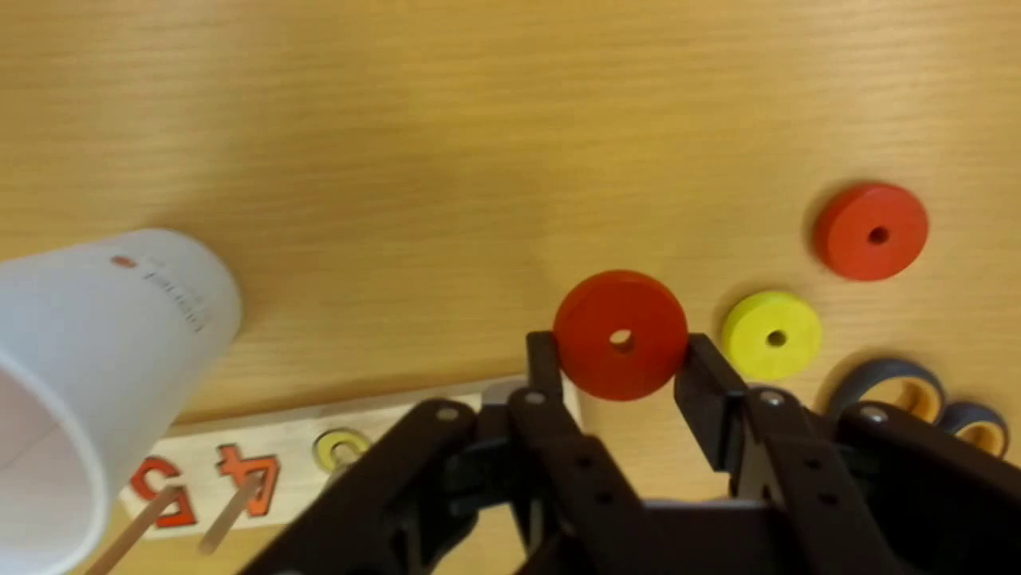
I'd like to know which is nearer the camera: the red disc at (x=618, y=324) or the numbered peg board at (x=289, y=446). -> The red disc.
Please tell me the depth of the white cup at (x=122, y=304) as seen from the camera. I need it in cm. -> 17.5 centimetres.
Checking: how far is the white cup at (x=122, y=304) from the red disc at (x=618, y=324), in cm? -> 14.6 centimetres.
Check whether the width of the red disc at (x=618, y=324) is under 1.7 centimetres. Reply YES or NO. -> NO.
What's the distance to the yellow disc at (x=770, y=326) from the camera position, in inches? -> 9.1 inches.
